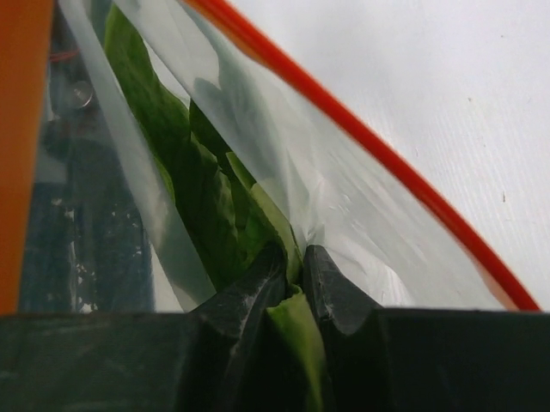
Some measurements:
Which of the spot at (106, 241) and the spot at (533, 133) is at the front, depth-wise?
In this photo, of the spot at (106, 241) and the spot at (533, 133), the one closer to the camera is the spot at (533, 133).
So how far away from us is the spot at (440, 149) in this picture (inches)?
The scene depth at the spot at (440, 149) is 11.9 in.
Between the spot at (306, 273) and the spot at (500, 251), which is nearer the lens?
Of the spot at (500, 251) and the spot at (306, 273), nearest the camera position is the spot at (306, 273).
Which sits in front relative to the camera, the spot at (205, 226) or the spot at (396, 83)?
The nearer to the camera, of the spot at (205, 226) and the spot at (396, 83), is the spot at (205, 226).
